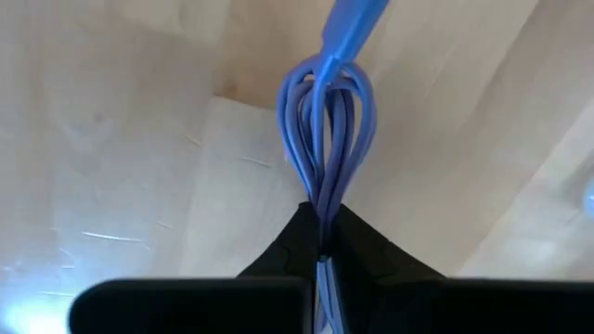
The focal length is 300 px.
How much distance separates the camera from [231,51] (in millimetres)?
86

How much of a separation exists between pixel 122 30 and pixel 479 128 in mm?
122

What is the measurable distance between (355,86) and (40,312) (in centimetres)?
15.2

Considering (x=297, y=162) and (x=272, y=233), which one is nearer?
(x=297, y=162)

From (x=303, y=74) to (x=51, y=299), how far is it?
133 mm

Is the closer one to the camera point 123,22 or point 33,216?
point 123,22

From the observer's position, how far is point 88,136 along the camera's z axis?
9.1cm

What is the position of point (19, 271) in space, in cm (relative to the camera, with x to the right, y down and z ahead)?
(-10.3, 3.9, 11.1)

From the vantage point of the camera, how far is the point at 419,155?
11.4cm

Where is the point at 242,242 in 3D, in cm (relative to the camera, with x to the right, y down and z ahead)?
(-2.2, 3.1, 12.1)

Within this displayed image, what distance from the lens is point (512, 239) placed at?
148mm

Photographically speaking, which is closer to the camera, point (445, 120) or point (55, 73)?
point (55, 73)

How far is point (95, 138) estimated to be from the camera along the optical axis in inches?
3.62

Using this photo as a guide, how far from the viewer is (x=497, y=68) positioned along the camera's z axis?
10.2 cm

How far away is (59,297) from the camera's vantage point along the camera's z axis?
12.0 centimetres

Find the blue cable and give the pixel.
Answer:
[327,139]

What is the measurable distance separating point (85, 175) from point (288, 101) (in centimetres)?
7.0

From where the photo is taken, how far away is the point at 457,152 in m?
0.117
